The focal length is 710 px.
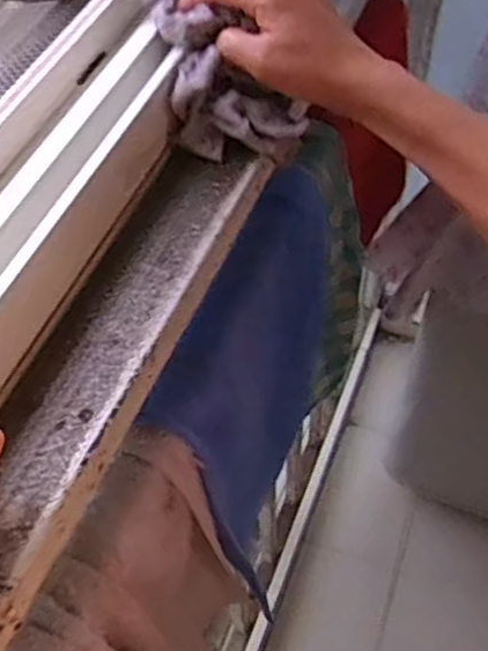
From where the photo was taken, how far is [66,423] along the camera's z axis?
1.103 feet

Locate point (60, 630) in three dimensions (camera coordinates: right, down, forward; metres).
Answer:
(-0.104, 0.173, 0.389)

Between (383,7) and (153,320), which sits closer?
(153,320)

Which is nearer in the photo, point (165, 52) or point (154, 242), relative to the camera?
point (154, 242)

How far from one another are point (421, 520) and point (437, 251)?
67.3 centimetres

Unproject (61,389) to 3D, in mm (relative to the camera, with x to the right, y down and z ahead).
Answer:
(-89, 32, 348)

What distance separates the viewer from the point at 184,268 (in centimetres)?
39.8

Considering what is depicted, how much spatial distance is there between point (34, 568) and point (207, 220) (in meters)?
0.21

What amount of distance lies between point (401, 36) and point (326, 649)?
41.03 inches

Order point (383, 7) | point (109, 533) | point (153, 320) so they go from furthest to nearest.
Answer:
point (383, 7)
point (109, 533)
point (153, 320)

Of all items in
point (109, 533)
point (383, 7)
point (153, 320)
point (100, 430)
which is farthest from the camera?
point (383, 7)

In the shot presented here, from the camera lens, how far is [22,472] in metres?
0.32

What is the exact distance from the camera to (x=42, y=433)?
33.3 cm

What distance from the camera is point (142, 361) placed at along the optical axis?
0.36 metres

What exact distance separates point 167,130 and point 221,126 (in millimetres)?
34

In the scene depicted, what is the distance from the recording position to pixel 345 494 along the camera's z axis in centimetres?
144.3

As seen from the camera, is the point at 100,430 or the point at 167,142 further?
the point at 167,142

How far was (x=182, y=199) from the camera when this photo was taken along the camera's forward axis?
430 millimetres

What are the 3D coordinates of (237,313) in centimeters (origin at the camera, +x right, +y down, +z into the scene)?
(-0.5, -0.7, 54.1)

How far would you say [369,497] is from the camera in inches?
56.23

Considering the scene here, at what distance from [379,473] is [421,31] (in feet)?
2.65

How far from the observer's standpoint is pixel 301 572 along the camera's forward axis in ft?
4.52

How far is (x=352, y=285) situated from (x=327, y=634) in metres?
0.80
